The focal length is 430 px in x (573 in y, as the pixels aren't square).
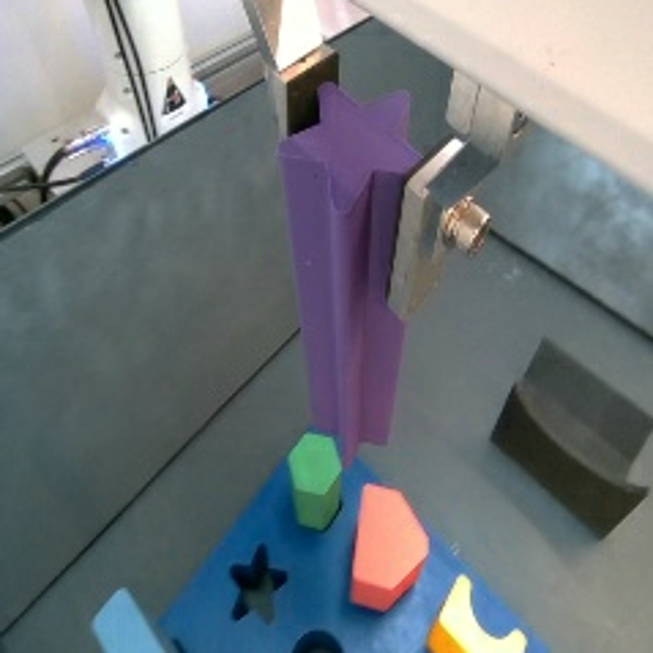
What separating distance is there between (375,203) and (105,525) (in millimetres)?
392

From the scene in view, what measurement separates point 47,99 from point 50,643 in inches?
25.68

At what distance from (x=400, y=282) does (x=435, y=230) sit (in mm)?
16

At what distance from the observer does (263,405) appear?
469 millimetres

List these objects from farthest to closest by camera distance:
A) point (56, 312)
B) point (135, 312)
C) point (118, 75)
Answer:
1. point (118, 75)
2. point (135, 312)
3. point (56, 312)

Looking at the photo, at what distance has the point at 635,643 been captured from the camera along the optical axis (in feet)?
1.168

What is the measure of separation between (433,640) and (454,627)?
0.035 meters

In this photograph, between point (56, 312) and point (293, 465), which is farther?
point (56, 312)

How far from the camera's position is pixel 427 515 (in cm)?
41.0

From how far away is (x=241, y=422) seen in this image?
459mm

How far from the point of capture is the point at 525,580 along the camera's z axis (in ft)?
1.248

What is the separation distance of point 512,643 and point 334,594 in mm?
126

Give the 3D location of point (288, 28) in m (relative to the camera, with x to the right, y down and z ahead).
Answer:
(-0.011, -0.066, 0.125)

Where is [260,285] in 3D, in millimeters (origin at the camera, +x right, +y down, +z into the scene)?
(-74, -35, 489)

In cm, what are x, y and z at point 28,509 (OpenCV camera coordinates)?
(-25.5, 11.8, 36.4)

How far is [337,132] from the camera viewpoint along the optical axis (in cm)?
12.4

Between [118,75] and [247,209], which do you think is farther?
[118,75]

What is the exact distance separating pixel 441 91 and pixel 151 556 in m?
0.601

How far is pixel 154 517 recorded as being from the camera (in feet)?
1.335

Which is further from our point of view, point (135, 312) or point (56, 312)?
point (135, 312)

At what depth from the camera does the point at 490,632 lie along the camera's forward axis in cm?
31.5

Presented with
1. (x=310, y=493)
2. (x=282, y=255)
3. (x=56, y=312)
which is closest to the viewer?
(x=310, y=493)

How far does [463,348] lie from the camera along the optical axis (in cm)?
51.1
